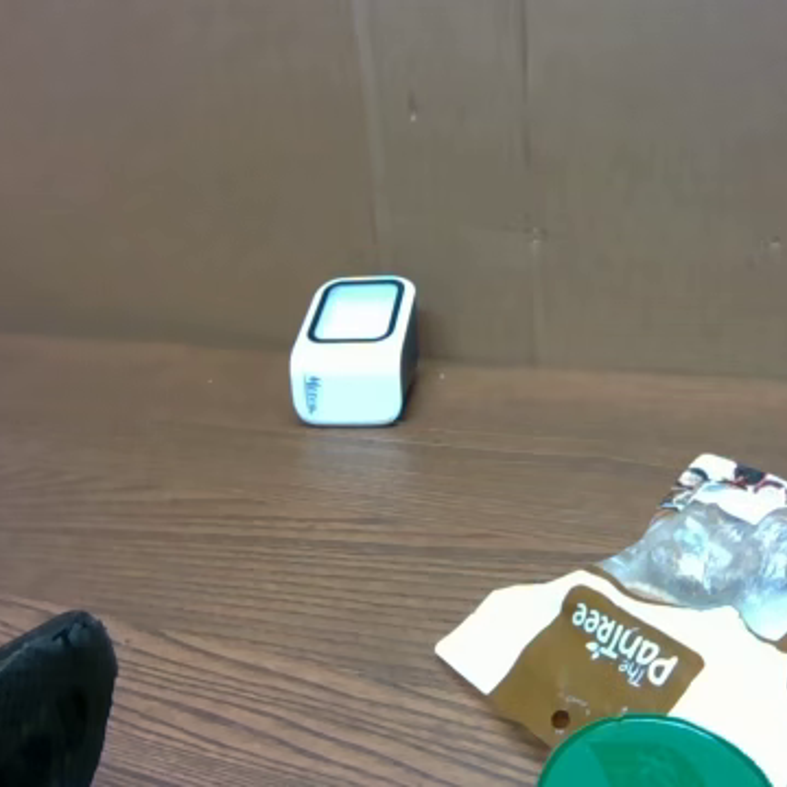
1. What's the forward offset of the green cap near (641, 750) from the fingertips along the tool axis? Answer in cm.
6.2 cm forward.
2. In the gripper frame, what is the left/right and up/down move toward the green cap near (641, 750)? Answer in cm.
You'd move 5.0 cm right and 9.7 cm down.
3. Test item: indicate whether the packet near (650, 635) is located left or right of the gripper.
My answer: right.
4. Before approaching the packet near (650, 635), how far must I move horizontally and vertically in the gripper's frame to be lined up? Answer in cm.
You'd move 7.9 cm right and 14.3 cm down.
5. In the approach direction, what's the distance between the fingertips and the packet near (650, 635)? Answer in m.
Around 0.154 m forward.
